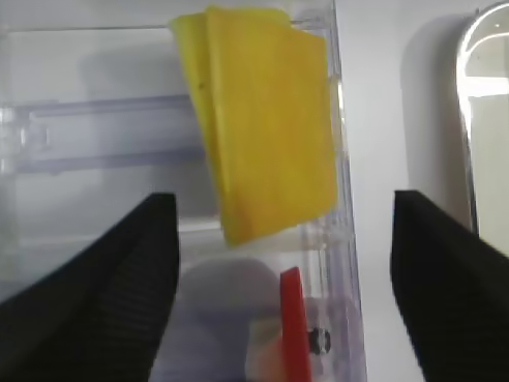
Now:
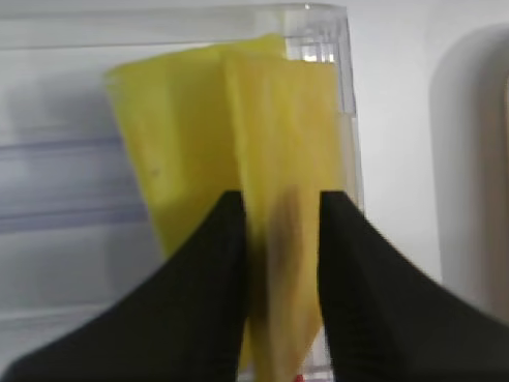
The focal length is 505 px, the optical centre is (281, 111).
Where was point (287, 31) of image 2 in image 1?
[292, 16]
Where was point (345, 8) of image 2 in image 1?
[335, 2]
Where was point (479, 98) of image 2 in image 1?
[438, 70]
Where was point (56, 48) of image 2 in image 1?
[119, 30]
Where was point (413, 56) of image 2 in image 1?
[387, 37]
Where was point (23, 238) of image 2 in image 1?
[89, 175]
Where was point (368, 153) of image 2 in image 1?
[353, 111]
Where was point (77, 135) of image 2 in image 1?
[132, 96]
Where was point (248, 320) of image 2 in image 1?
moved
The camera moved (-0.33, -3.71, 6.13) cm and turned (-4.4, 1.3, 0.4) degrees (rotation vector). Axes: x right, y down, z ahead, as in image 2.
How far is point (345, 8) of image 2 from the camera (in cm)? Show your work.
In image 1: (335, 2)
Lens distortion: small
Without the rotation = (335, 2) rotated by (4.4, -1.3, -0.4) degrees = (323, -39)
Disparity in y = -39 - 8 = -47 px
Pixels from centre = -39 - 111 = -150 px
Depth = (focal length * move down - pixels from centre * move ahead) / disparity = (505 * (-3.71) - (-150) * 6.13) / (-47) = (-1873.55 - (-919.5)) / (-47) = -954.05 / (-47) = 20.3 cm
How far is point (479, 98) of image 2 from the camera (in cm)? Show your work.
In image 1: (438, 70)
Lens distortion: small
Without the rotation = (438, 70) rotated by (4.4, -1.3, -0.4) degrees = (426, 30)
Disparity in y = 30 - 98 = -68 px
Pixels from centre = 30 - 111 = -81 px
Depth = (focal length * move down - pixels from centre * move ahead) / disparity = (505 * (-3.71) - (-81) * 6.13) / (-68) = (-1873.55 - (-496.53)) / (-68) = -1377.02 / (-68) = 20.3 cm
